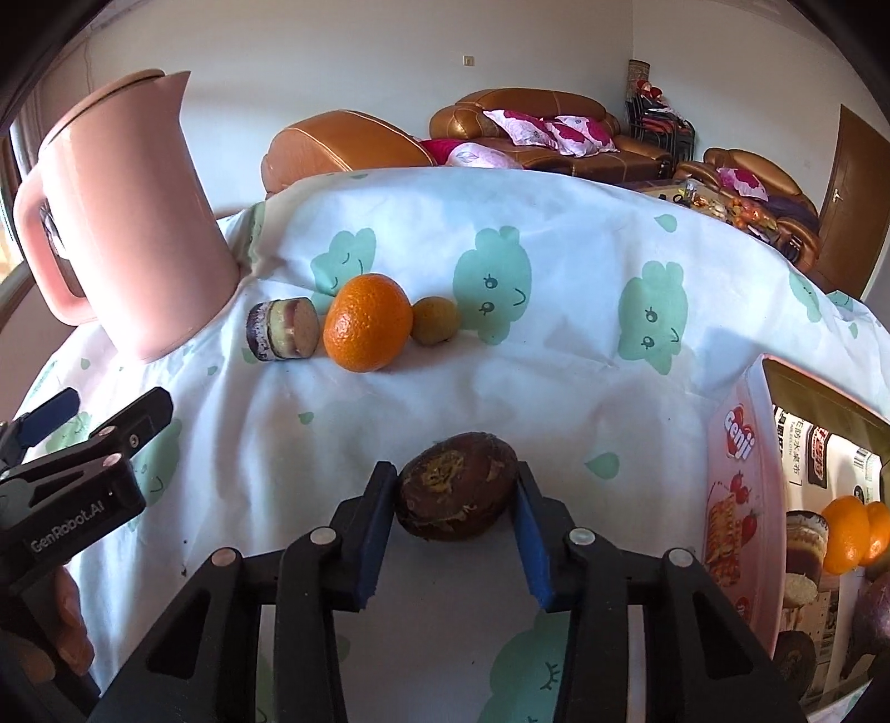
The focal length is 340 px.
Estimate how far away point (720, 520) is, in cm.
9.4
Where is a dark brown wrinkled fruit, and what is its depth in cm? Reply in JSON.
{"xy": [456, 486], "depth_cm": 9.8}
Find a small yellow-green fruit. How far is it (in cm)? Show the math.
Position in the image: (435, 320)
Edges: (434, 345), (436, 295)
Apparent size = sqrt((436 - 434)^2 + (345 - 295)^2) = 50 px
Real size ≈ 2.5 cm
Depth = focal length * real size / apparent size = 340 * 2.5 / 50 = 17.0 cm
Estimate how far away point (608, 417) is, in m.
0.13
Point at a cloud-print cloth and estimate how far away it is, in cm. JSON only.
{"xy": [555, 378], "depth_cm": 15.3}
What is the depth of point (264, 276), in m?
0.22
